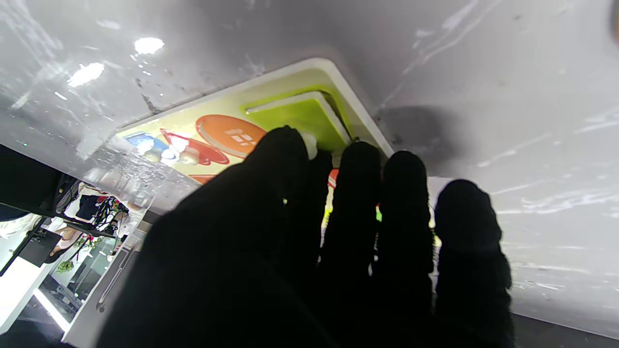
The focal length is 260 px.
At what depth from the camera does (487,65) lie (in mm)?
73

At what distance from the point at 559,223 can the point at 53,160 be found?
0.728 meters

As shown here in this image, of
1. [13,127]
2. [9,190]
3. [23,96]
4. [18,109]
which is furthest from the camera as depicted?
[9,190]

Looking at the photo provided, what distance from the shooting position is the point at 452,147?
4.20 inches

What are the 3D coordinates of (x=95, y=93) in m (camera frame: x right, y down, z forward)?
(-0.143, -0.051, 0.172)

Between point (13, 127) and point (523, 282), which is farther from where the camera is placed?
point (13, 127)

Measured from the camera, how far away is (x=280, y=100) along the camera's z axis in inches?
4.30

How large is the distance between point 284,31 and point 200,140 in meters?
0.112

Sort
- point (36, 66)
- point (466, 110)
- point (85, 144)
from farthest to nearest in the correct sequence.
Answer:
point (85, 144) > point (36, 66) > point (466, 110)

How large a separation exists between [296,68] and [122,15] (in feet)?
0.237

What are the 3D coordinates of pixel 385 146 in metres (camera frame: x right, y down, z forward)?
(0.032, -0.011, 0.117)

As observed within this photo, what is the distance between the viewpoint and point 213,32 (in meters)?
0.094

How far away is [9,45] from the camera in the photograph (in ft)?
0.498

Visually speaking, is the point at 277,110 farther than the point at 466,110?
Yes

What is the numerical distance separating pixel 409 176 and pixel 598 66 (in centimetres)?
6.0

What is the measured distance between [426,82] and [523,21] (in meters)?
0.027

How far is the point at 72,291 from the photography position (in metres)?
2.922

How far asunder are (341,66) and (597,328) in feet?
1.576

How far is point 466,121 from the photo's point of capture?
9.3cm

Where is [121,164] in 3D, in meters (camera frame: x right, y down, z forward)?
(-0.242, -0.007, 0.334)

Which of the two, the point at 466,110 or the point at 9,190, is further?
the point at 9,190

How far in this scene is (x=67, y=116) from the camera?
0.236 metres

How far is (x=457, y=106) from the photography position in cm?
8.8
